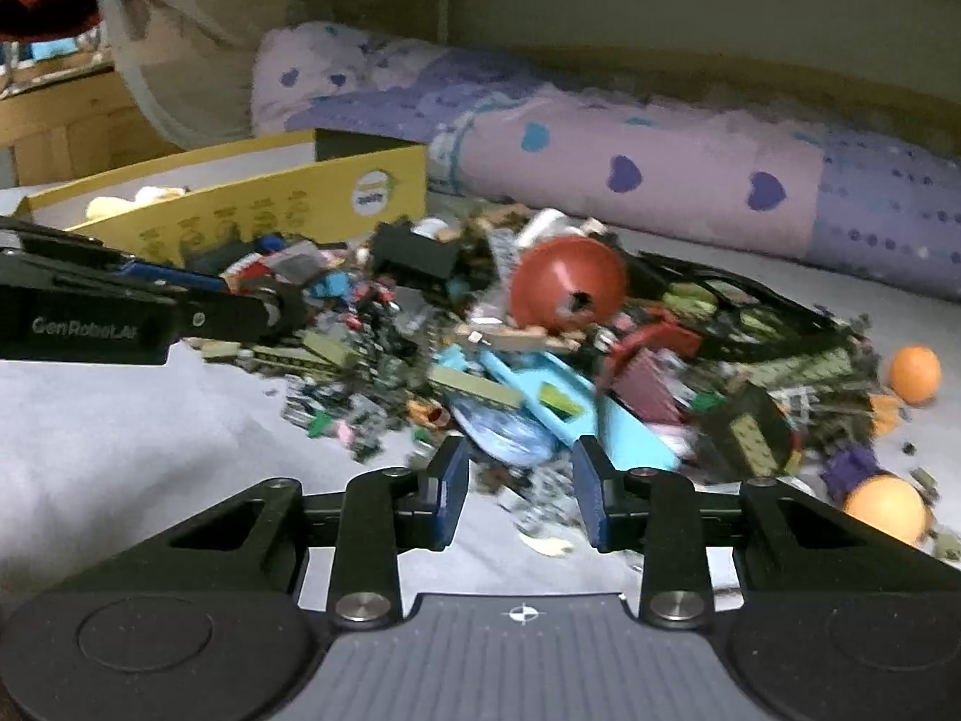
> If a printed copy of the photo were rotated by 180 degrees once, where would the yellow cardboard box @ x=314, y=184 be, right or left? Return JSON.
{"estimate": "right"}
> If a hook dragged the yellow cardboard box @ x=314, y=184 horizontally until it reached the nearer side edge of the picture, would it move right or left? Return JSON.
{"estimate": "left"}
